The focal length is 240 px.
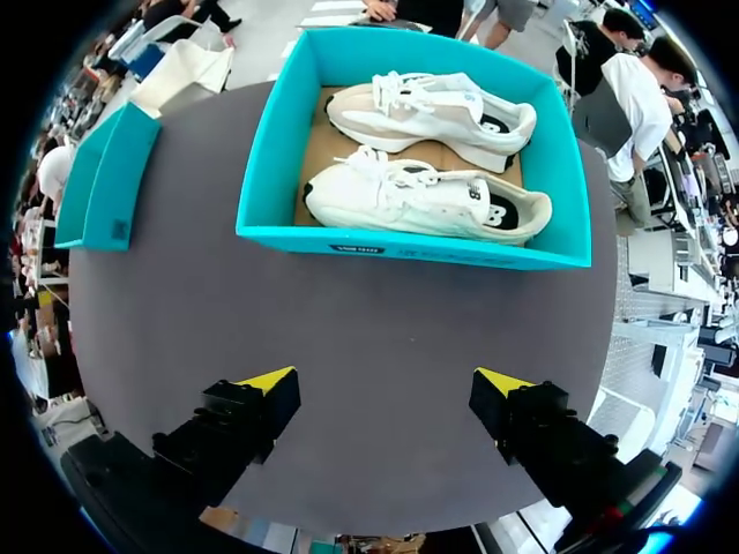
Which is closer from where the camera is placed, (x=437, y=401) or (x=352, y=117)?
(x=352, y=117)

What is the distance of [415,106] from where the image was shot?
0.738ft

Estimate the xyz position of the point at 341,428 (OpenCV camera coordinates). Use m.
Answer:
(-0.071, 0.228, 0.330)

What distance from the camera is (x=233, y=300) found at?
0.313 m

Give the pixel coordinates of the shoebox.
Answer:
(394, 246)

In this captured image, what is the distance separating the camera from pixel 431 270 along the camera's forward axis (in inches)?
13.10

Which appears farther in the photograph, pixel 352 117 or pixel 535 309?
pixel 535 309

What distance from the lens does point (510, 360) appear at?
1.138ft

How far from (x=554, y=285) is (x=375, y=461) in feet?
1.418

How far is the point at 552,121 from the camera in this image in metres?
0.233

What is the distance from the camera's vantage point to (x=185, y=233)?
0.302 metres

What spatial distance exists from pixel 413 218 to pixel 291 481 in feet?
1.647

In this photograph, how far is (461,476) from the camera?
34.8 centimetres

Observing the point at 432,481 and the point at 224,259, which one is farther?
the point at 432,481

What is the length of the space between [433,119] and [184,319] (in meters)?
0.481

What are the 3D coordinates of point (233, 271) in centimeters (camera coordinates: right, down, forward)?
(-22.8, -1.8, 31.2)

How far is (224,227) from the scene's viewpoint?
309 millimetres

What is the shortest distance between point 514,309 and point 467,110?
0.293m
